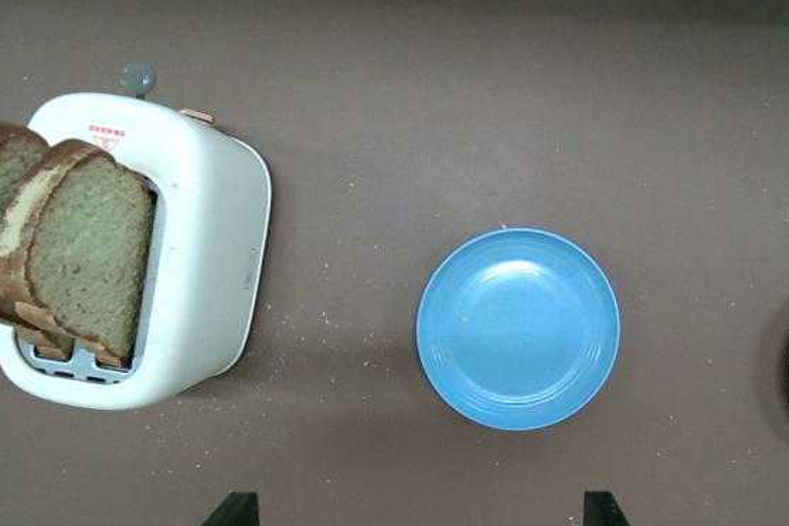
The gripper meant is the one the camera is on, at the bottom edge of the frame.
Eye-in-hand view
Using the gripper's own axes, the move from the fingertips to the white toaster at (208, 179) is 16.9 cm left, 12.5 cm up and 23.9 cm forward.
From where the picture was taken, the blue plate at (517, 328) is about 55.0 cm away.
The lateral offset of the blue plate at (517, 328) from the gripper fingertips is 6.9 cm right.
